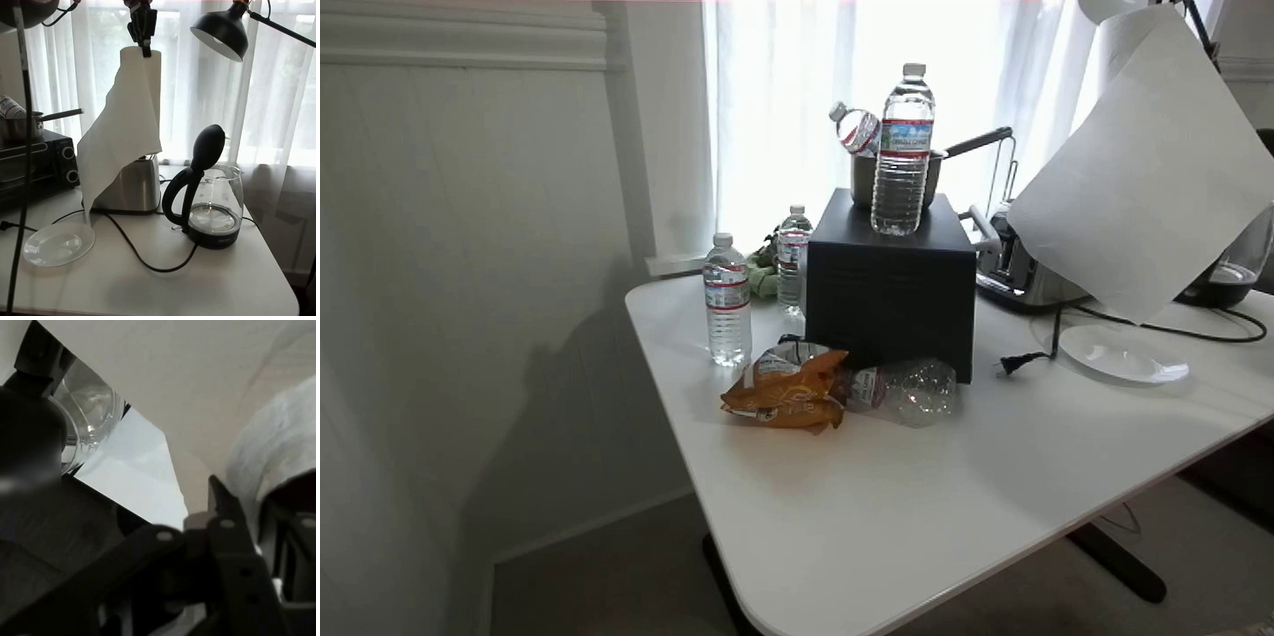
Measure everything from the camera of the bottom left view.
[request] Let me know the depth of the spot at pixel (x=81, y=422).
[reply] 60 centimetres
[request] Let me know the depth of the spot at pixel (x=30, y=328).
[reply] 43 centimetres
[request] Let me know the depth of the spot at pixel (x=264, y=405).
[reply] 13 centimetres
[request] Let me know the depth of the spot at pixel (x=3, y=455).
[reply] 38 centimetres
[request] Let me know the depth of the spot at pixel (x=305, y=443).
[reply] 14 centimetres
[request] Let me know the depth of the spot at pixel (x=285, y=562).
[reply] 13 centimetres
